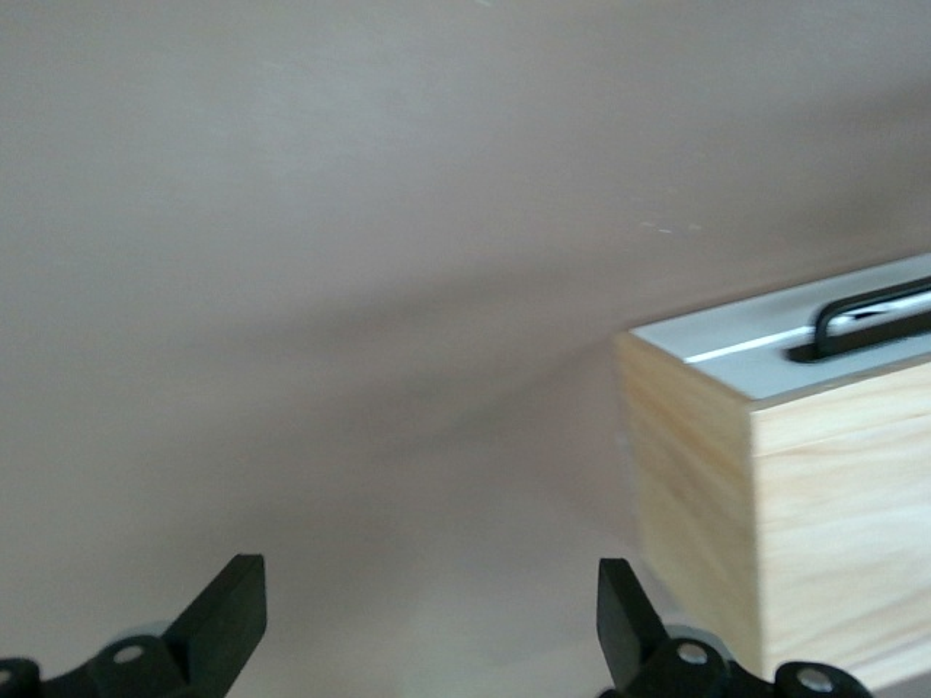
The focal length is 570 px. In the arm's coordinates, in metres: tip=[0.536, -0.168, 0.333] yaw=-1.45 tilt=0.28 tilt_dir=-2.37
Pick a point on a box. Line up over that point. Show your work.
Box: pixel (783, 466)
Where the gripper would land: (387, 308)
Gap right in the image ≈ 0.240 m
Gap up in the image ≈ -0.074 m
Image right, in the arm's axes = (cos(yaw), sin(yaw)) = (cos(-1.45), sin(-1.45)) = (0.121, -0.993)
Image up, in the arm's axes = (-sin(yaw), cos(yaw)) = (0.993, 0.121)
Move = gap right × image right + gap up × image up = 0.240 × (0.121, -0.993) + (-0.074) × (0.993, 0.121) = (-0.044, -0.247) m
Target = tip + move = (0.536, -0.168) + (-0.044, -0.247) = (0.492, -0.415) m
Length of the move = √((-0.044)² + (-0.247)²) = 0.251 m
Lined up already (within 0.02 m)? 0.251 ≥ 0.02, so no
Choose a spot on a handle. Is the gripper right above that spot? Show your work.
Handle: pixel (825, 345)
Where the gripper would land: (387, 308)
Gap right in the image ≈ 0.288 m
Gap up in the image ≈ -0.007 m
Image right, in the arm's axes = (cos(yaw), sin(yaw)) = (cos(-1.45), sin(-1.45)) = (0.121, -0.993)
Image up, in the arm's axes = (-sin(yaw), cos(yaw)) = (0.993, 0.121)
Move = gap right × image right + gap up × image up = 0.288 × (0.121, -0.993) + (-0.007) × (0.993, 0.121) = (0.028, -0.287) m
Target = tip + move = (0.536, -0.168) + (0.028, -0.287) = (0.564, -0.455) m
Length of the move = √(0.028² + (-0.287)²) = 0.288 m
Lined up (within 0.02 m)? 0.288 ≥ 0.02, so no
